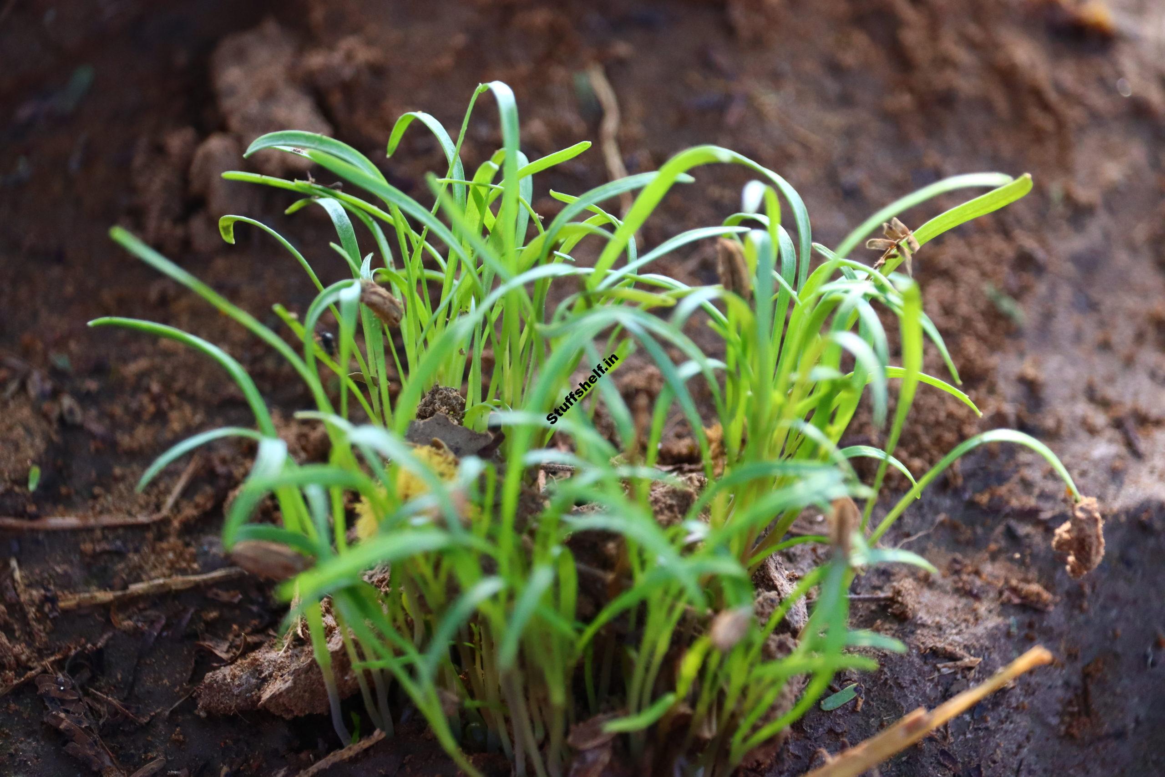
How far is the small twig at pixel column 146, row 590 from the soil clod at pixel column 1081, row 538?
99 mm or so.

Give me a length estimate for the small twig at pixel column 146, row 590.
Best guess, 21 mm.

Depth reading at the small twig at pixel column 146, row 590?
The camera is 134 mm from the small twig at pixel column 146, row 590.

